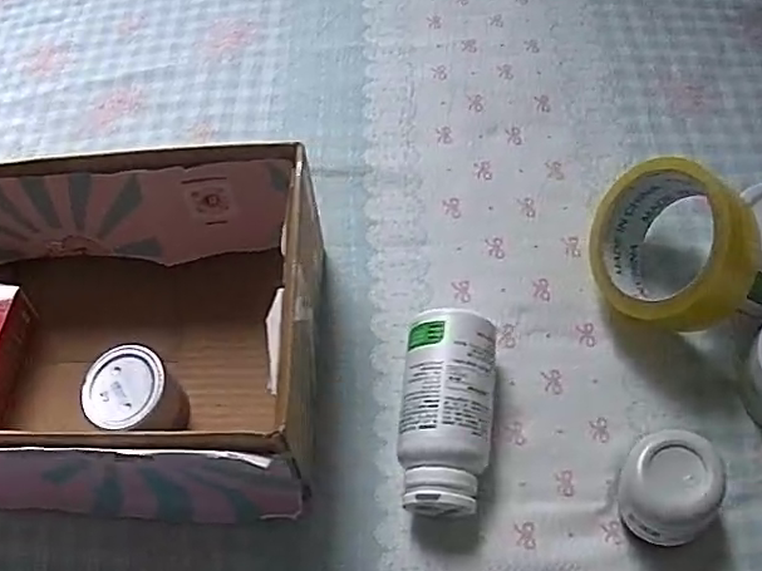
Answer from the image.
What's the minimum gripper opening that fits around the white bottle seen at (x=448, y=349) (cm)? 4.7 centimeters.
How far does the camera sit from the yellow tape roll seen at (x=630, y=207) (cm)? 45.0 centimeters.
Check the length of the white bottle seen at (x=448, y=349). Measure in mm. 109 millimeters.
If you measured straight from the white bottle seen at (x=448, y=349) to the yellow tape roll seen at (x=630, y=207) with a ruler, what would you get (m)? 0.148 meters.
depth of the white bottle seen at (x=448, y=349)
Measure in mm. 405 millimeters.
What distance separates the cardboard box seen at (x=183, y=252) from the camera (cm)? 45.9 centimeters.
